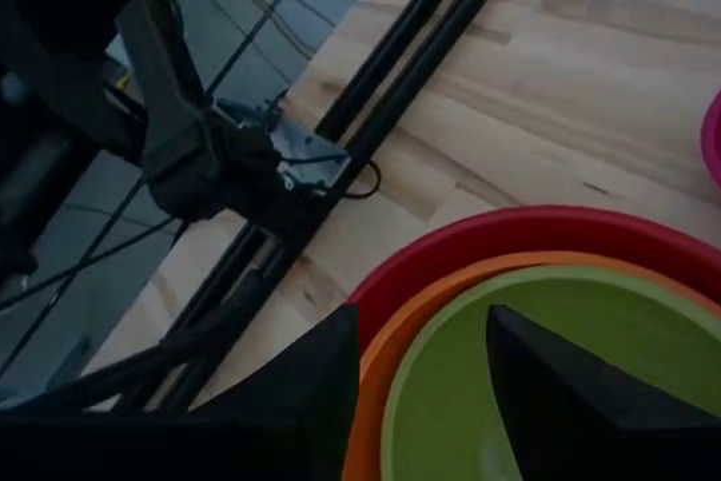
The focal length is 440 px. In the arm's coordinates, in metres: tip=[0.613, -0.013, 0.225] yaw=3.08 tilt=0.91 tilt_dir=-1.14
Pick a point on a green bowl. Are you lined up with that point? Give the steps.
Green bowl: at (610, 311)
Spot straight below the gripper: (574, 385)
Offset right in the image: about 0.034 m
Offset up in the image: about 0.027 m
Image right, in the arm's axes = (cos(yaw), sin(yaw)) = (cos(3.08), sin(3.08)) = (-0.998, 0.062)
Image up, in the arm's axes = (-sin(yaw), cos(yaw)) = (-0.062, -0.998)
Move = offset right * image right + offset up * image up = 0.034 * (-0.998, 0.062) + 0.027 * (-0.062, -0.998) = (-0.036, -0.025) m
Goal = tip + move = (0.613, -0.013) + (-0.036, -0.025) = (0.577, -0.038) m
Length of the move = sqrt((-0.036)^2 + (-0.025)^2) = 0.044 m
Lined up (within 0.02 m)? 0.044 >= 0.02, so no
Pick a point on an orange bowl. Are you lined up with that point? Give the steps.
Orange bowl: at (390, 342)
Spot straight below the gripper: (574, 385)
Offset right in the image: about -0.083 m
Offset up in the image: about 0.021 m
Image right, in the arm's axes = (cos(yaw), sin(yaw)) = (cos(3.08), sin(3.08)) = (-0.998, 0.062)
Image up, in the arm's axes = (-sin(yaw), cos(yaw)) = (-0.062, -0.998)
Move = offset right * image right + offset up * image up = -0.083 * (-0.998, 0.062) + 0.021 * (-0.062, -0.998) = (0.082, -0.026) m
Goal = tip + move = (0.613, -0.013) + (0.082, -0.026) = (0.695, -0.039) m
Length of the move = sqrt(0.082^2 + (-0.026)^2) = 0.086 m
Lined up (within 0.02 m)? 0.086 >= 0.02, so no
